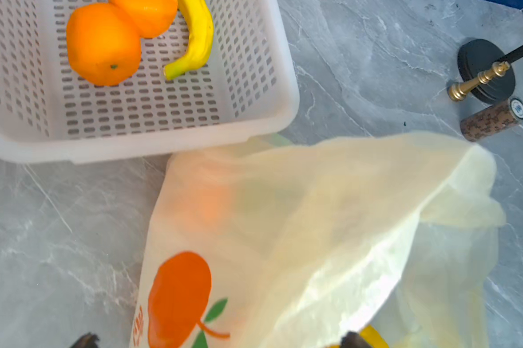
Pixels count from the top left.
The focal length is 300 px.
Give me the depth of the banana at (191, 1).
0.359 m
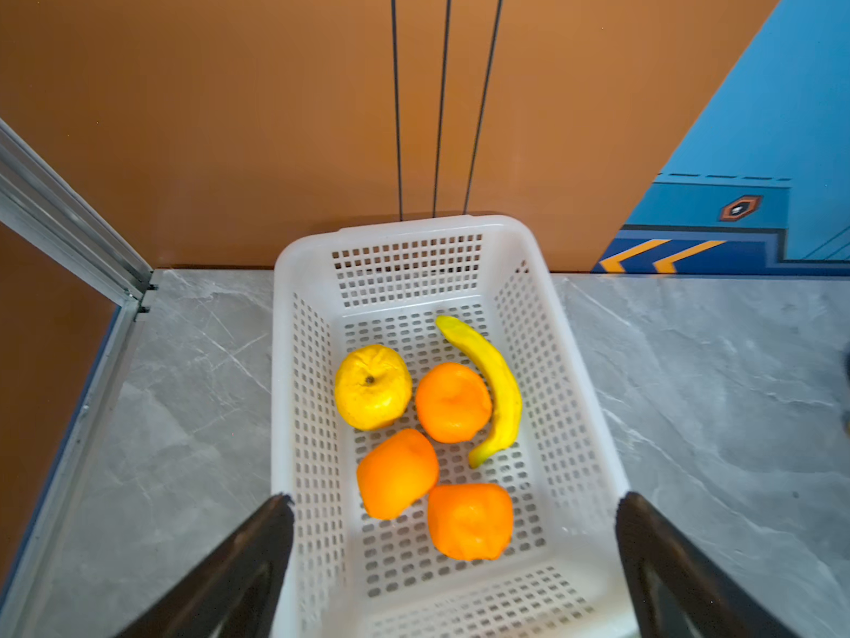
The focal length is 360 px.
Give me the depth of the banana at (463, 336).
0.412 m
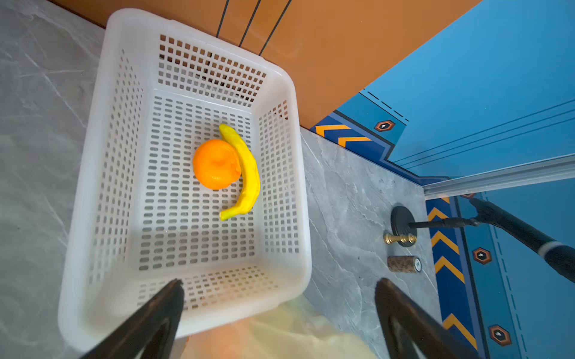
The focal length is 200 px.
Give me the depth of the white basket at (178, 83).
0.340 m
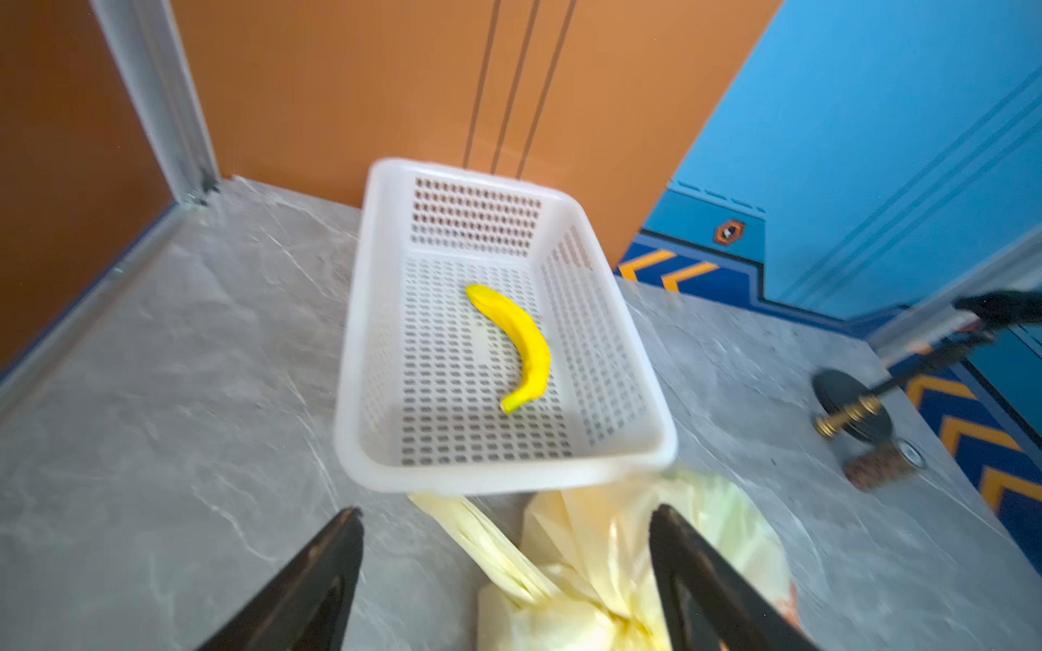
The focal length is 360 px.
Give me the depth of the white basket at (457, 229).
0.489 m
